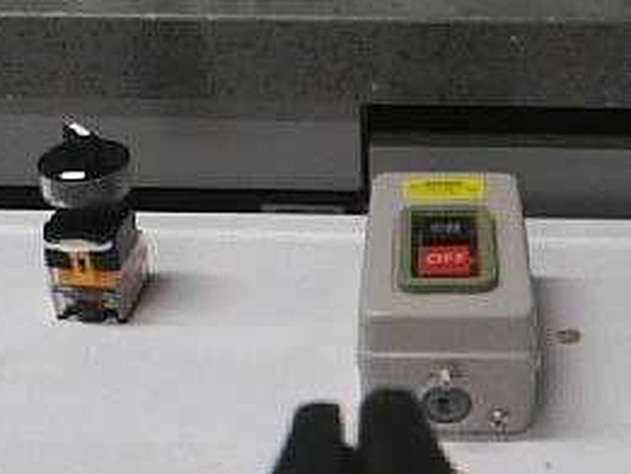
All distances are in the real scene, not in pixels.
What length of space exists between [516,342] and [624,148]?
0.168 m

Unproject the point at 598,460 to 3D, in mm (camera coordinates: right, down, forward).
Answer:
(91, 72, 388)

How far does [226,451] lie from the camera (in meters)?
0.401

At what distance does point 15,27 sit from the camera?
1.650ft

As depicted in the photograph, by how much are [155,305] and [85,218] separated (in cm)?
5.1

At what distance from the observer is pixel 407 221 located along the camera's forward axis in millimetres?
424

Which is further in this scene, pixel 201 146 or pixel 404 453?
pixel 201 146

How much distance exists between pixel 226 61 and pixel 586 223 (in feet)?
0.567

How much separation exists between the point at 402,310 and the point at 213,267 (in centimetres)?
14.4

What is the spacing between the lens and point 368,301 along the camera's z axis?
38.6cm

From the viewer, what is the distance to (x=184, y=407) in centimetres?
42.3

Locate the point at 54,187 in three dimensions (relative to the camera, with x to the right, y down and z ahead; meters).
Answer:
(-0.096, -0.018, 0.442)

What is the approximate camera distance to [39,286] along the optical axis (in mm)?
496

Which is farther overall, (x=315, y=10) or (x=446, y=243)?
(x=315, y=10)

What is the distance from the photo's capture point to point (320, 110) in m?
0.521

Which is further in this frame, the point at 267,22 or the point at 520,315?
the point at 267,22

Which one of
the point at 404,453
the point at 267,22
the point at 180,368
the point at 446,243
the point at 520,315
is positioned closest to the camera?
the point at 404,453

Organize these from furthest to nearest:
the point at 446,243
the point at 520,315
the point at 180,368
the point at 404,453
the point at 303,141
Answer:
the point at 303,141 > the point at 180,368 > the point at 446,243 > the point at 520,315 > the point at 404,453

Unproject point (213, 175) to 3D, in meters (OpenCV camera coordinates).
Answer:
(-0.047, -0.028, 0.547)

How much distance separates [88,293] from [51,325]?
21mm

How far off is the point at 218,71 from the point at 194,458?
0.176m

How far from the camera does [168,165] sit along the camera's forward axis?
0.546 m

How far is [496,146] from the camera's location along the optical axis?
0.520 metres
